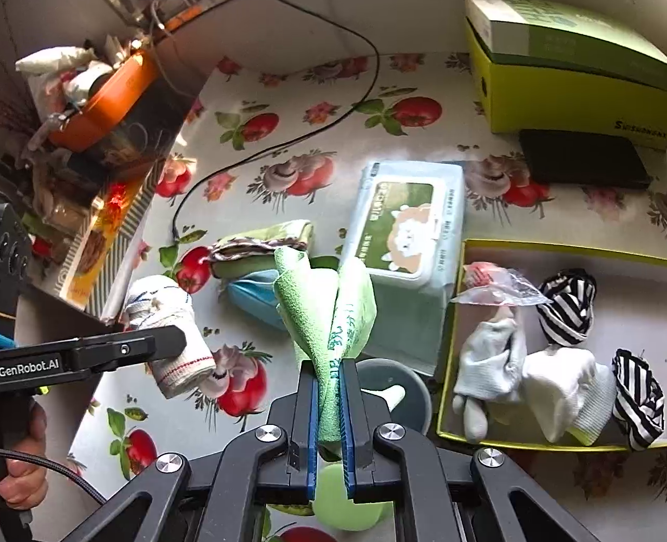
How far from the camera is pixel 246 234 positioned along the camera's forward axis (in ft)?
1.131

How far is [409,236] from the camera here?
0.223 metres

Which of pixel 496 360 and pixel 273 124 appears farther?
pixel 273 124

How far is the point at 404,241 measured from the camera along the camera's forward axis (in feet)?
0.729

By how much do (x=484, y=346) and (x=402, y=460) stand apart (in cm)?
14.7

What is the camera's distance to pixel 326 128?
0.409 meters

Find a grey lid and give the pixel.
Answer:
(392,386)

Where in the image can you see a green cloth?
(324, 307)

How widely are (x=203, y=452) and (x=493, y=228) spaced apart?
0.367 metres

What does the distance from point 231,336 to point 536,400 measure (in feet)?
0.948

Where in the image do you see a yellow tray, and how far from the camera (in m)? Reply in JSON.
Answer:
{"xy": [584, 254], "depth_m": 0.203}

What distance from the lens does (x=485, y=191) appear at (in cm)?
29.1

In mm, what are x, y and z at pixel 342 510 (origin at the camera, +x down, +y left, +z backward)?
(153, -7, -163)

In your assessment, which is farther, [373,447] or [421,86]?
[421,86]

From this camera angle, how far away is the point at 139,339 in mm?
145

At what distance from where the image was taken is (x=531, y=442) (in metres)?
0.172

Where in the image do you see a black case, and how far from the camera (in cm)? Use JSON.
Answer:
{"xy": [585, 162], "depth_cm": 25.2}

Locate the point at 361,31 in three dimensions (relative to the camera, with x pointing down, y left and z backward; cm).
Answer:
(-37.8, -4.7, -40.2)

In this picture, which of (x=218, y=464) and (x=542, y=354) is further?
(x=542, y=354)

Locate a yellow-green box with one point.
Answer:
[569, 78]

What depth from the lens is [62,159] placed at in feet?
1.646

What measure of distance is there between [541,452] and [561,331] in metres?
0.096
